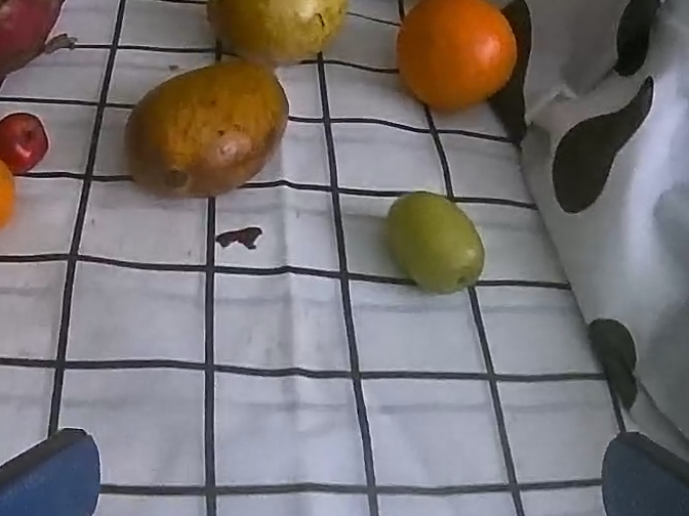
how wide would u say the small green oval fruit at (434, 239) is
3.8 centimeters
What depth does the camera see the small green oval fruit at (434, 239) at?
25.8 centimeters
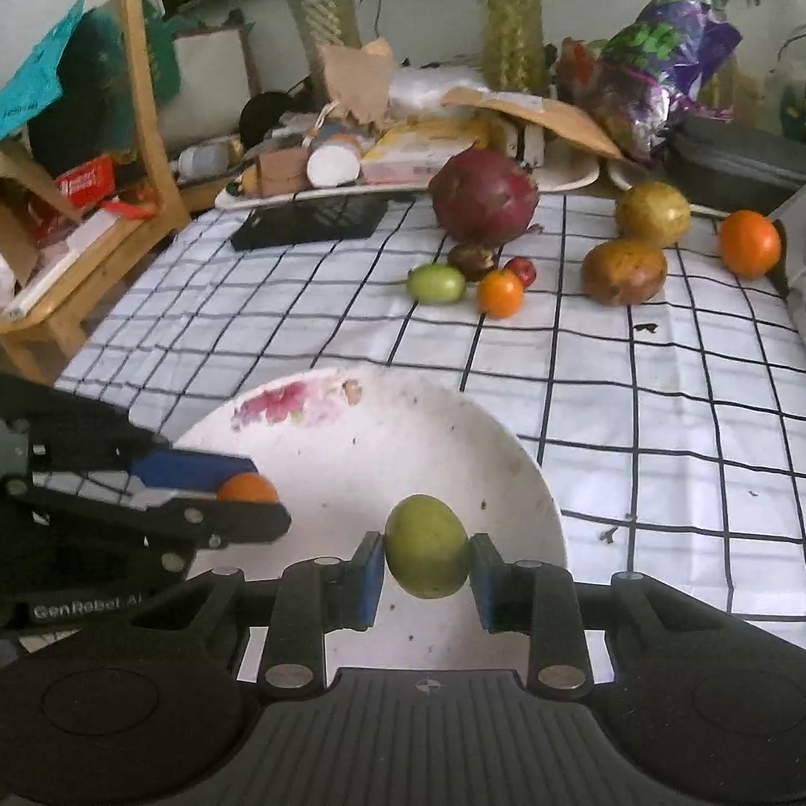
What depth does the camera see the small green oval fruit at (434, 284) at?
28.2 centimeters
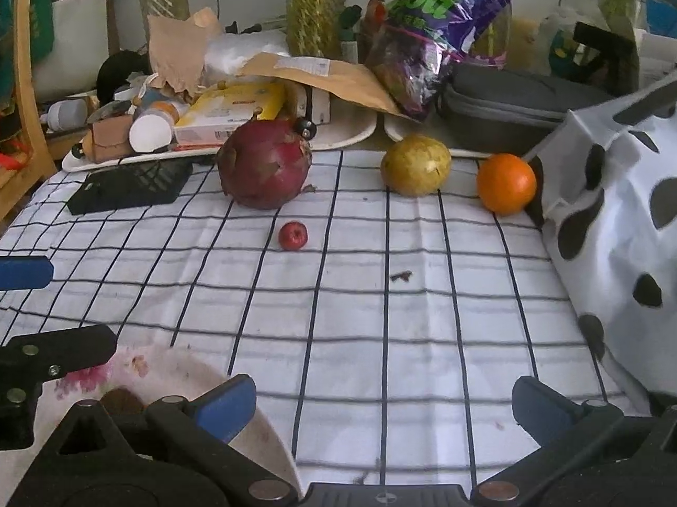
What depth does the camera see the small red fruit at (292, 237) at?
28.0 centimeters
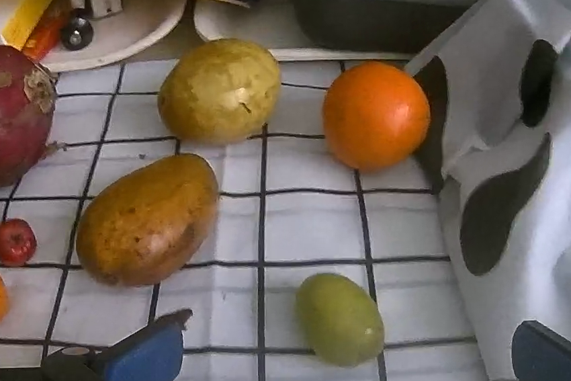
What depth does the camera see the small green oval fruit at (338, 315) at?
17.7 centimeters
